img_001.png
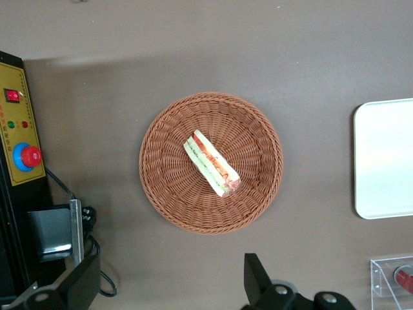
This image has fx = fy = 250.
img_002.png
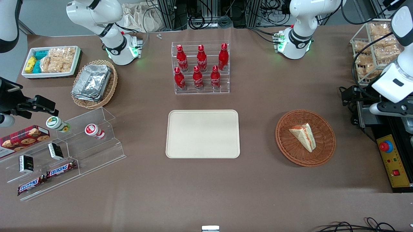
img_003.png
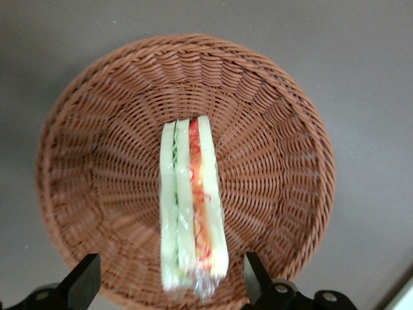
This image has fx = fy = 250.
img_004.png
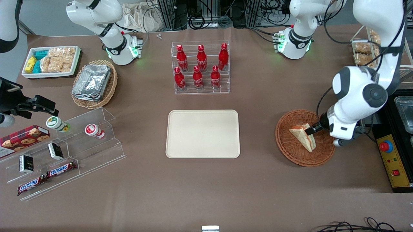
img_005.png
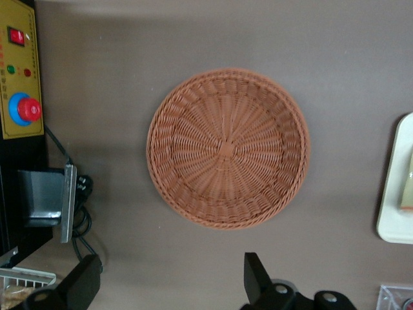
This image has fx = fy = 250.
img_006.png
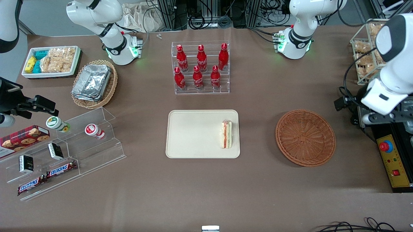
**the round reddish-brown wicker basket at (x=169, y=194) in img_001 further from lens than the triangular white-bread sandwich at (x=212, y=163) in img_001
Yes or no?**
Yes.

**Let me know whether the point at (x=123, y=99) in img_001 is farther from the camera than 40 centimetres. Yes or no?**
Yes.

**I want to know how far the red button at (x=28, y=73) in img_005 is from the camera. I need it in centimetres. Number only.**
46.1

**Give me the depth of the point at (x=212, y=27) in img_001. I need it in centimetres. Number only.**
52.9

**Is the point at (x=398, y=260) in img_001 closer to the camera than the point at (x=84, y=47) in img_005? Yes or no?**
No.

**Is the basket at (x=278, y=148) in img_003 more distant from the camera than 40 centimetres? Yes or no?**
No.

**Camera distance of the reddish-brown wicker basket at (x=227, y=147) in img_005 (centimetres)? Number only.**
49.2

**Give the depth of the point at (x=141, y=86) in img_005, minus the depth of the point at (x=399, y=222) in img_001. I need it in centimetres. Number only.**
-9.0

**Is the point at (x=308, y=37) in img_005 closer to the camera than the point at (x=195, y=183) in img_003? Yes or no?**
No.

